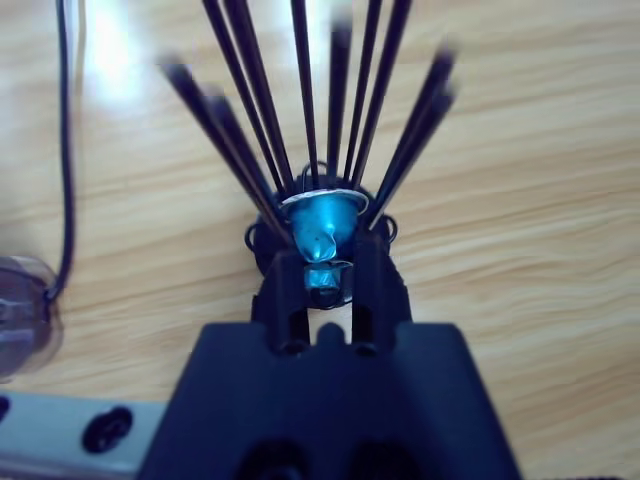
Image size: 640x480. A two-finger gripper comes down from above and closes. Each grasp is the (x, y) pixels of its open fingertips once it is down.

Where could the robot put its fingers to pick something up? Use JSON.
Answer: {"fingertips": [[347, 59], [384, 65]]}

